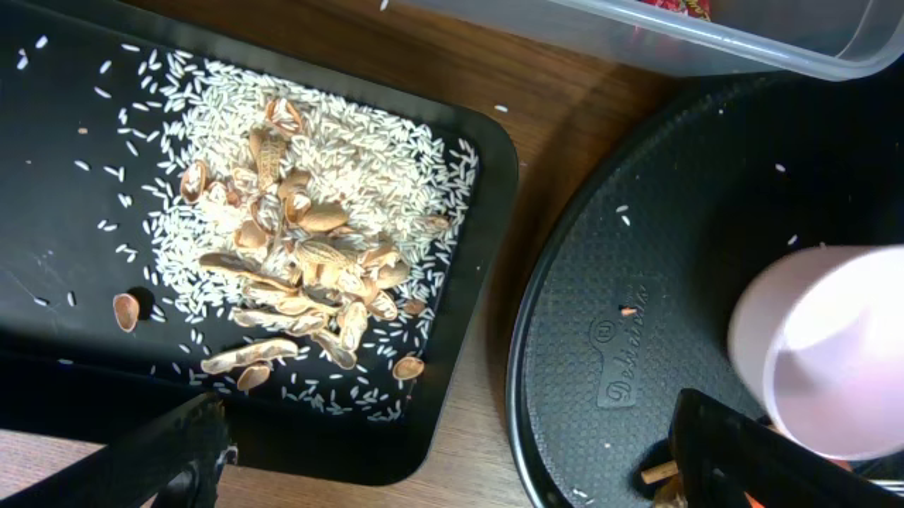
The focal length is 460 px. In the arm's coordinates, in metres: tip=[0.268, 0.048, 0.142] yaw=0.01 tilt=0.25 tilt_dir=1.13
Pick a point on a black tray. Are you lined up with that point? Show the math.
Black tray: at (89, 400)
Going straight down, the gripper lands at: (420, 254)
Error right in the image ≈ -0.165 m
Error up in the image ≈ -0.068 m
Image right, in the arm's axes = (cos(yaw), sin(yaw)) = (cos(0.01), sin(0.01)) = (1.000, 0.010)
Image up, in the arm's axes = (-sin(yaw), cos(yaw)) = (-0.010, 1.000)
Move = error right · image right + error up · image up = -0.165 · (1.000, 0.010) + (-0.068) · (-0.010, 1.000) = (-0.164, -0.070) m
New position = tip + move = (0.268, 0.048) + (-0.164, -0.070) = (0.104, -0.022) m
Distance to move = √((-0.164)² + (-0.070)²) = 0.178 m
Lined up (within 0.02 m)? 0.178 ≥ 0.02, so no
